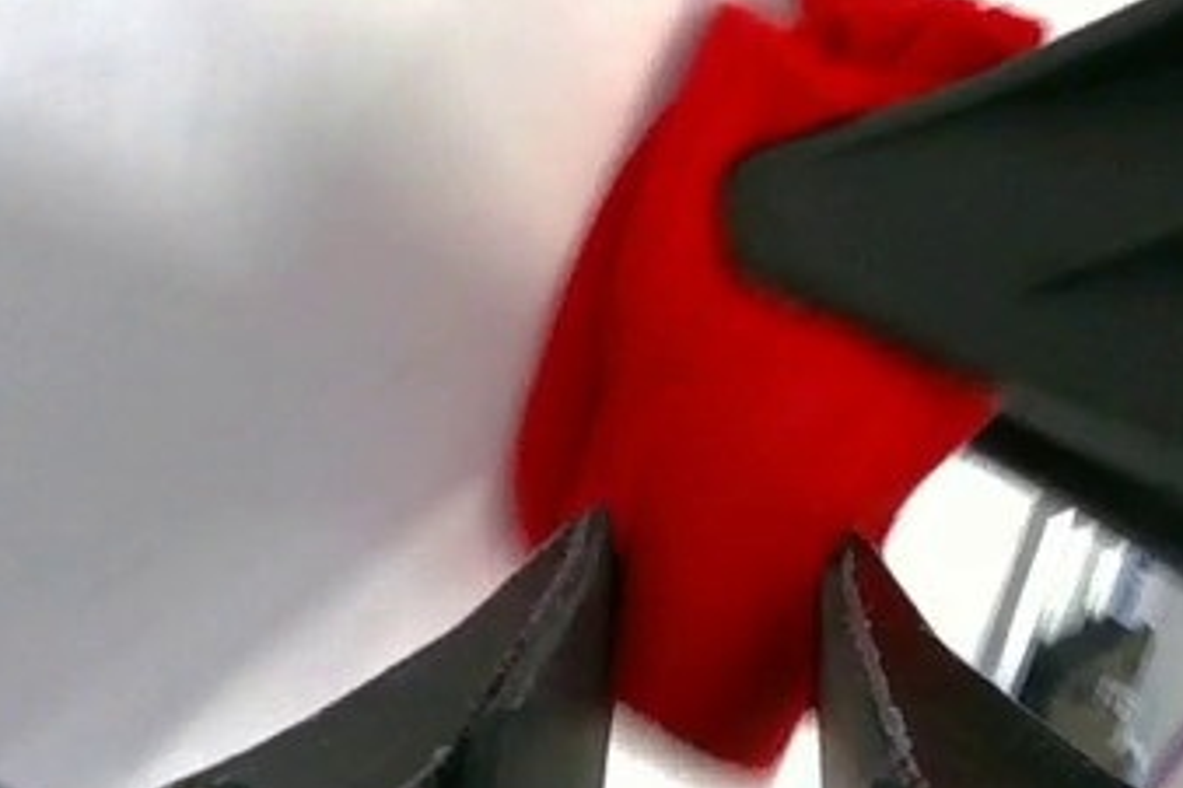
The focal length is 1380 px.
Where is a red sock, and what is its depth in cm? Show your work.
Position in the image: (743, 429)
Opposite edges: (586, 235), (965, 439)
Size in the image = √((965 − 586)² + (439 − 235)²) = 430 px
True size ≈ 5.0 cm
Depth = focal length × true size / size in the image = 1380 × 5.0 / 430 = 16.0 cm
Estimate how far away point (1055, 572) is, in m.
0.334
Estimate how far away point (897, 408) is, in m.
0.146
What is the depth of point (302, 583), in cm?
14.5
